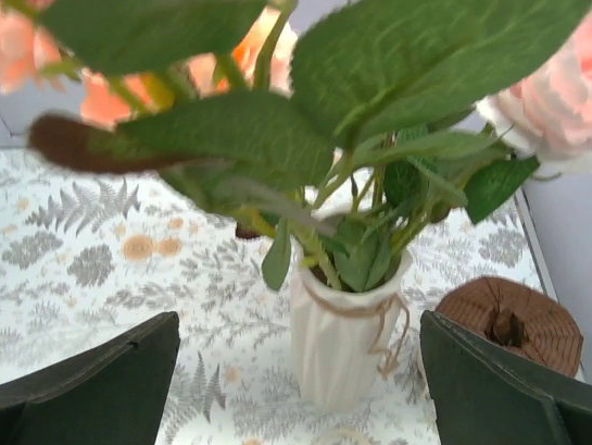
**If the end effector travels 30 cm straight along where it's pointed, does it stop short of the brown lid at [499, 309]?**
No.

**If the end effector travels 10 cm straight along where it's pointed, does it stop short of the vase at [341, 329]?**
No.

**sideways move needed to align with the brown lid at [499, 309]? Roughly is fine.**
17 cm right.

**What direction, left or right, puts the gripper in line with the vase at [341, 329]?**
Right.

